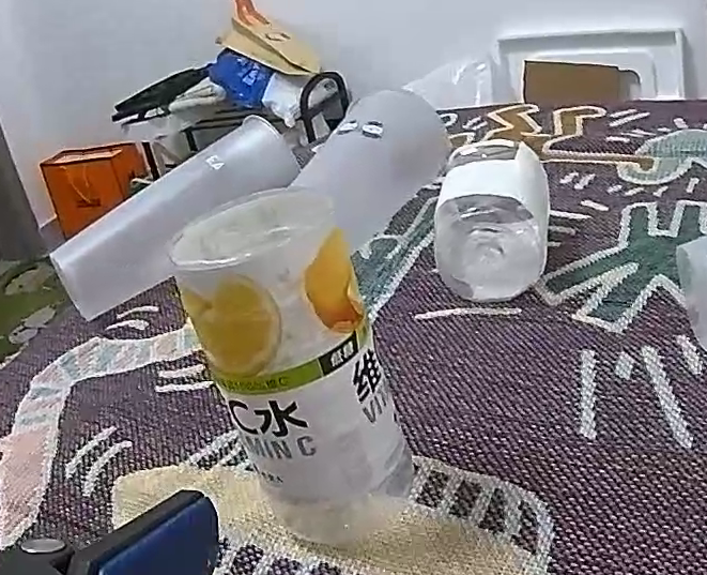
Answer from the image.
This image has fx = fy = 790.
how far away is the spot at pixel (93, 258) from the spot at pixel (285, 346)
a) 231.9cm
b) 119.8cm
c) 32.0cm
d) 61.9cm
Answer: c
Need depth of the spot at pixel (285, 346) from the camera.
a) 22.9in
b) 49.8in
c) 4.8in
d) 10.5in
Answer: d
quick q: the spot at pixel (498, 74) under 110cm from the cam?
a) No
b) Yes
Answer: a
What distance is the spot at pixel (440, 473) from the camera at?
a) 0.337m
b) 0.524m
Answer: a
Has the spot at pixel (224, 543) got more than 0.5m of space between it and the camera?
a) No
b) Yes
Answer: a
